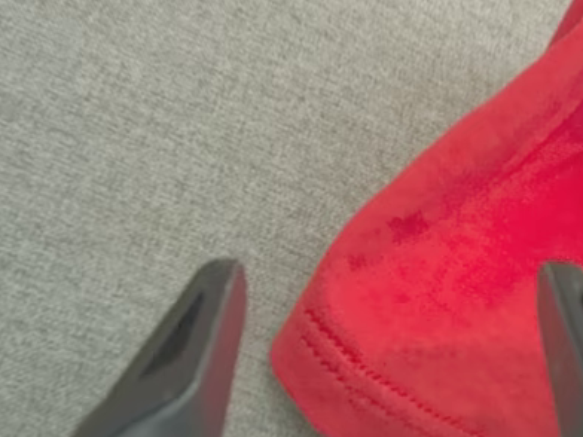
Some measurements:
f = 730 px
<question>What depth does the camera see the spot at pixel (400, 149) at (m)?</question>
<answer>0.172 metres.</answer>
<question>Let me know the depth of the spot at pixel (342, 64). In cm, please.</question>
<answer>17.6 centimetres.</answer>
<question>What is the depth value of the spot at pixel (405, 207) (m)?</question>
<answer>0.133 metres.</answer>
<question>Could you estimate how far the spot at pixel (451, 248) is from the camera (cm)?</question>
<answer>14.5 centimetres.</answer>
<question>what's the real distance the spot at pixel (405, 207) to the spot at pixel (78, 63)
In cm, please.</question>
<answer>7.6 centimetres.</answer>
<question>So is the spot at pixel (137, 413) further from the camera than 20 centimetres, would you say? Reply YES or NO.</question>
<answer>NO.</answer>
